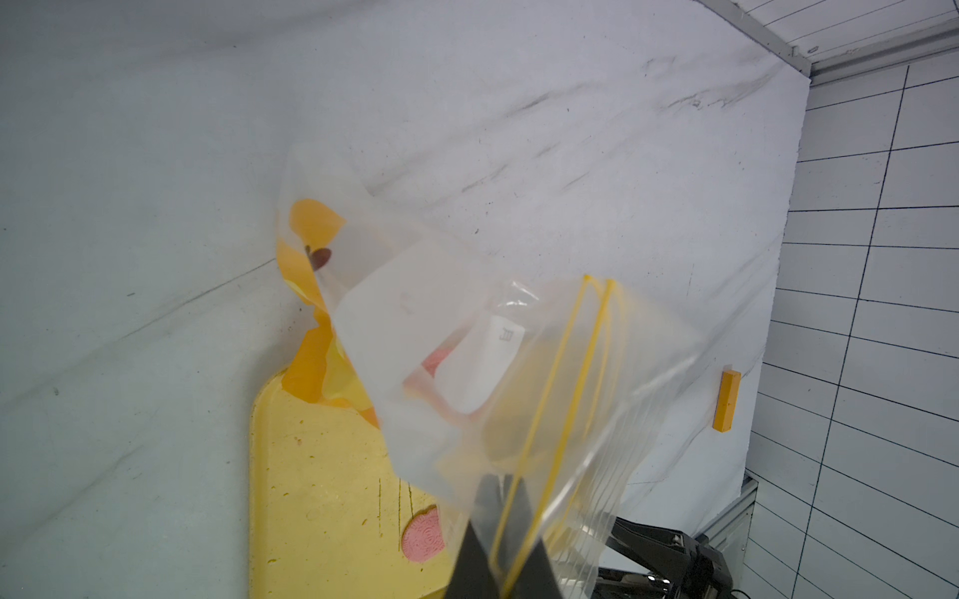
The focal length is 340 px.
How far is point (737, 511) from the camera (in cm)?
64.1
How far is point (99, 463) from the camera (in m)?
0.174
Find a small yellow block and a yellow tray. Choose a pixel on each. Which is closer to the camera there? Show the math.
Small yellow block: at (730, 377), depth ≈ 52.9 cm
Yellow tray: at (334, 508), depth ≈ 24.0 cm
Depths: 24.0 < 52.9
Closer to the camera: yellow tray
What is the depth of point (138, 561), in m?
0.189
